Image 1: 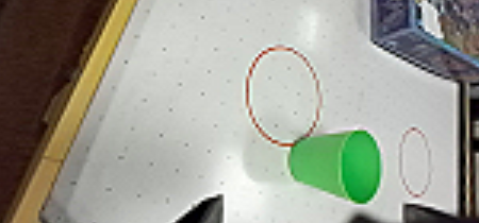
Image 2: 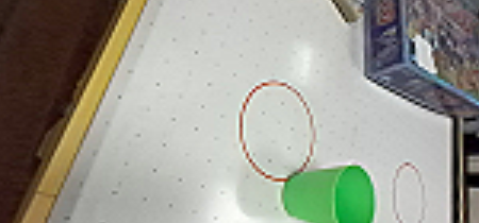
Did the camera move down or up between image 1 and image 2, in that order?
Up
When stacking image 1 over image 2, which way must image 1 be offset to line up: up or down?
Down
